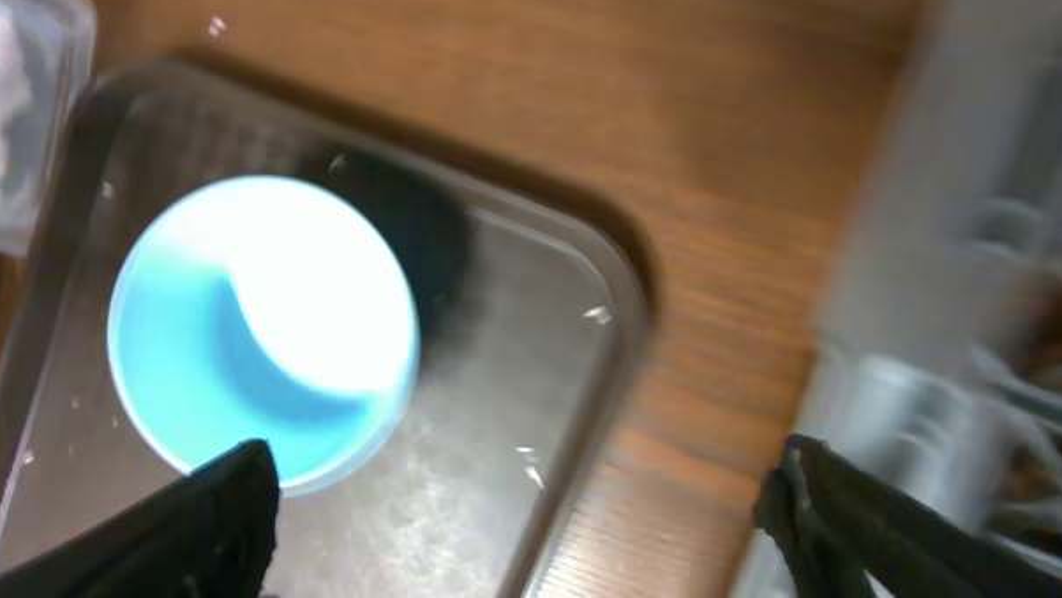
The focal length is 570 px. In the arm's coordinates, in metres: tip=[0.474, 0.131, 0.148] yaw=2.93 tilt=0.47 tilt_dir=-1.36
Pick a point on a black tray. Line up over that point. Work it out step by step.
Black tray: pixel (440, 524)
Going straight down, the gripper lands at: (591, 359)
Error right in the picture ≈ -0.070 m
Error up in the picture ≈ -0.079 m
Picture right, in the arm's axes = (cos(yaw), sin(yaw)) = (cos(2.93), sin(2.93)) = (-0.978, 0.210)
Picture up, in the arm's axes = (-sin(yaw), cos(yaw)) = (-0.210, -0.978)
Move = error right * picture right + error up * picture up = -0.070 * (-0.978, 0.210) + (-0.079) * (-0.210, -0.978) = (0.085, 0.063) m
New position = tip + move = (0.474, 0.131) + (0.085, 0.063) = (0.559, 0.194) m
Distance to move = sqrt(0.085^2 + 0.063^2) = 0.106 m
Already lined up (within 0.02 m)? 0.106 >= 0.02, so no
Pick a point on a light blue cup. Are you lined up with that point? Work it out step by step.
Light blue cup: pixel (263, 321)
Going straight down, the gripper lands at: (591, 359)
Error right in the picture ≈ -0.152 m
Error up in the picture ≈ 0.014 m
Picture right, in the arm's axes = (cos(yaw), sin(yaw)) = (cos(2.93), sin(2.93)) = (-0.978, 0.210)
Picture up, in the arm's axes = (-sin(yaw), cos(yaw)) = (-0.210, -0.978)
Move = error right * picture right + error up * picture up = -0.152 * (-0.978, 0.210) + 0.014 * (-0.210, -0.978) = (0.146, -0.046) m
New position = tip + move = (0.474, 0.131) + (0.146, -0.046) = (0.620, 0.085) m
Distance to move = sqrt(0.146^2 + (-0.046)^2) = 0.153 m
Lined up (within 0.02 m)? 0.153 >= 0.02, so no
